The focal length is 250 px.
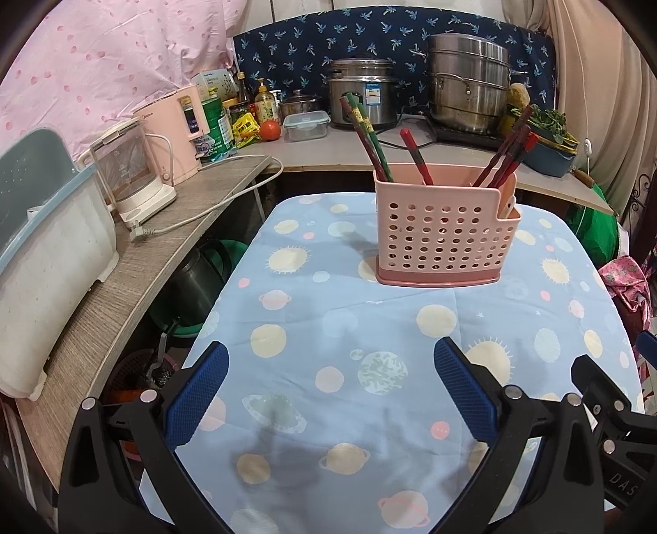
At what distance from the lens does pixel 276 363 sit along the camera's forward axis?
267mm

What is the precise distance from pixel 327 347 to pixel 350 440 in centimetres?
10.9

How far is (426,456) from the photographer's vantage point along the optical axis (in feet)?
0.57

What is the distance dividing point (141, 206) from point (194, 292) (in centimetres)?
23.8

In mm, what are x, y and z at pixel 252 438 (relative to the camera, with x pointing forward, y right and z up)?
(203, -78, -174)

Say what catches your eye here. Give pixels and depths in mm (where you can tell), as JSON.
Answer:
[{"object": "blue planet-print cloth", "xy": [370, 329], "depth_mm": 286}, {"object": "wooden counter", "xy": [123, 263], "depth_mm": 333}, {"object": "rice cooker", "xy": [364, 96], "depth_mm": 668}, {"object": "pink perforated utensil holder", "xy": [446, 232], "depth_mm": 261}, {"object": "kettle", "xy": [132, 176], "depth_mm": 458}, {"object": "white bin", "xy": [45, 263]}]

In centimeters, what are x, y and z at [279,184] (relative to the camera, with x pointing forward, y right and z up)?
(72.7, -15.2, 24.7)

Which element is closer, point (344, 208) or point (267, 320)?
point (267, 320)

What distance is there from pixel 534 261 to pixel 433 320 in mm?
232

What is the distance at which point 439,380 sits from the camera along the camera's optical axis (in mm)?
227

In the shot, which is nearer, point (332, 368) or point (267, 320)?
point (332, 368)

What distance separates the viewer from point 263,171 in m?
0.60

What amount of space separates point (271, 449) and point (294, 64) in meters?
1.26

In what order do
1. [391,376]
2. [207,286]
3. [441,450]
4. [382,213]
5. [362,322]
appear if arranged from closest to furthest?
[441,450] → [391,376] → [382,213] → [362,322] → [207,286]

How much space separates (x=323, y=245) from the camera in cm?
40.9

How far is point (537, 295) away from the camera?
0.891ft

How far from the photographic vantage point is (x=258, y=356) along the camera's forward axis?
0.28m

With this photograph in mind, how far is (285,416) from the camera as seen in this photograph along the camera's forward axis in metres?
0.22
